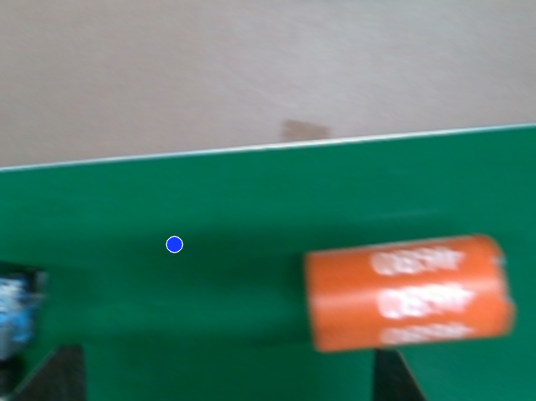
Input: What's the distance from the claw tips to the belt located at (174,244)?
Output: Roughly 9.0 cm.
